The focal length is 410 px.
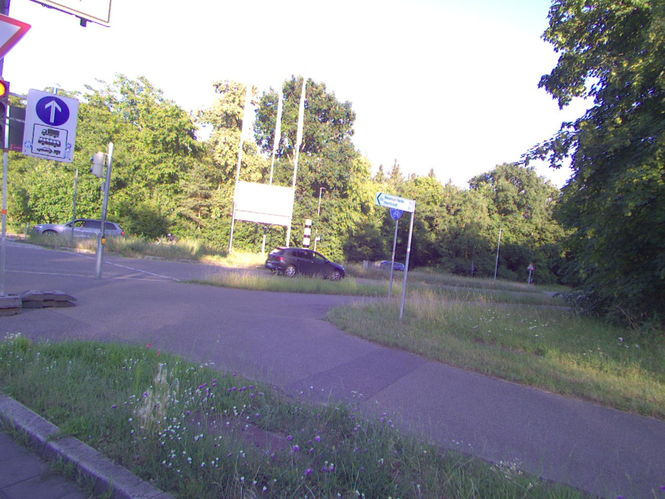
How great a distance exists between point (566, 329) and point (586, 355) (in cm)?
229

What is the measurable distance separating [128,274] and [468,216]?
2241 inches

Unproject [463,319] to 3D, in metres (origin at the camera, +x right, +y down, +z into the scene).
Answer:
(2.96, 1.53, 9.18)

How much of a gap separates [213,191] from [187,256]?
2706cm

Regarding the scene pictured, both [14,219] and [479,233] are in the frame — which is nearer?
[14,219]

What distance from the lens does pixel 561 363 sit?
6.40 meters

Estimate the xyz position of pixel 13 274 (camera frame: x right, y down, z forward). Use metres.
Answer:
(-7.76, 0.58, 10.06)

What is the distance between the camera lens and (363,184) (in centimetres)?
5669

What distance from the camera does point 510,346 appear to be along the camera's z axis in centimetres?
756

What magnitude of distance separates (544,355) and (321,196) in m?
49.3

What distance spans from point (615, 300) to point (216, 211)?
40223 mm

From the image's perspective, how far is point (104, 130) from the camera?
51.2 metres

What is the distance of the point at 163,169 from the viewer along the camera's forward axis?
47312 mm

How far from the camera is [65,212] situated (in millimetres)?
38402

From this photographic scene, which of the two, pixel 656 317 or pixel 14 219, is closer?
pixel 656 317

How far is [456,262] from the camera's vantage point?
2467 inches

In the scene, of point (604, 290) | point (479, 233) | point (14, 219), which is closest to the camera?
point (604, 290)

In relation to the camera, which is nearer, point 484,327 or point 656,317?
point 484,327

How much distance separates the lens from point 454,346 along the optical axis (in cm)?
684

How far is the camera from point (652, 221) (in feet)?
26.4

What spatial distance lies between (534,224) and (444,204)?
75.7ft

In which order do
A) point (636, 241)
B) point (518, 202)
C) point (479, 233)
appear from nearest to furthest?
point (636, 241) < point (479, 233) < point (518, 202)

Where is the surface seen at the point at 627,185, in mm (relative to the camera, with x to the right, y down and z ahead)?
(5509, -1142, 7605)
